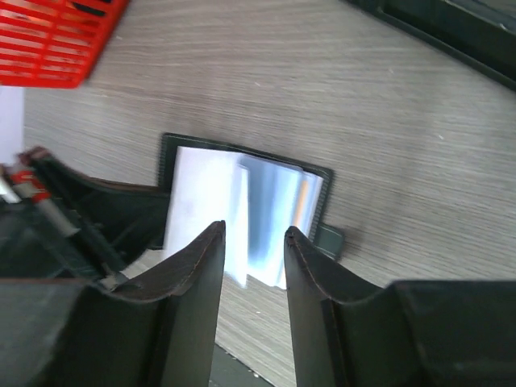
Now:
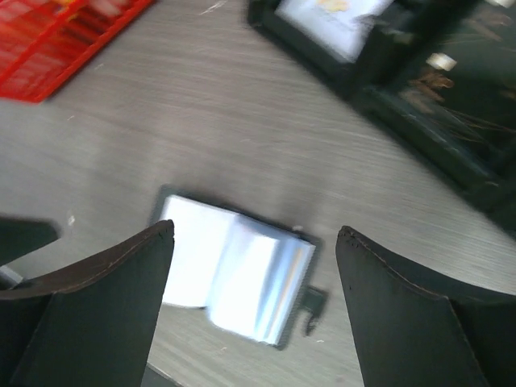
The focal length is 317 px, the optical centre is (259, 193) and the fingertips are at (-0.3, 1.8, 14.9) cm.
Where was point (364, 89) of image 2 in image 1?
out of view
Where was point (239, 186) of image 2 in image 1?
[249, 134]
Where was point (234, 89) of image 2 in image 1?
[239, 30]
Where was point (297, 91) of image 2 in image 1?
[307, 12]
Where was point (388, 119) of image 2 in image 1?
[415, 12]
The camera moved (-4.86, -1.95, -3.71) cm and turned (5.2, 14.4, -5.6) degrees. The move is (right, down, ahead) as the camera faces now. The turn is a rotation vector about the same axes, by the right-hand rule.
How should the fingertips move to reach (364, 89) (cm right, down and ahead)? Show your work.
Same point in image 1: out of view, so can't triangulate
Estimated depth ≈ 22.6 cm
Right of the camera = (x − centre x) × depth / focal length = (364 − 259) × 22.6 / 317 = 7.5 cm
Down from the camera = (y − centre y) × depth / focal length = (89 − 193) × 22.6 / 317 = -7.4 cm
From the fingertips = (right, down, depth) − fingertips = (7.5, -7.4, 22.6) − (-0.3, 1.8, 14.9) = (7.8, -9.2, 7.7) cm
Between the fingers? no
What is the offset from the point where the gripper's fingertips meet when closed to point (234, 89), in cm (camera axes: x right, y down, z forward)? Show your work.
Same point in image 1: (239, 30)
Lens distortion: small
Without the rotation = (239, 30) rotated by (-5.2, -14.4, 5.6) degrees = (174, 54)
Shift in x = 174 − 234 = -60 px
Pixels from centre = 174 − 259 = -85 px
Depth = (focal length × move right − pixels from centre × move ahead) / shift = (317 × (-4.86) − (-85) × (-3.71)) / (-60) = (-1540.62 − 315.35) / (-60) = -1855.97 / (-60) = 30.9 cm
Right of the camera = (x − centre x) × depth / focal length = (234 − 259) × 30.9 / 317 = -2.4 cm
Down from the camera = (y − centre y) × depth / focal length = (89 − 193) × 30.9 / 317 = -10.1 cm
From the fingertips = (right, down, depth) − fingertips = (-2.4, -10.1, 30.9) − (-0.3, 1.8, 14.9) = (-2.1, -11.9, 16.0) cm
Between the fingers? no
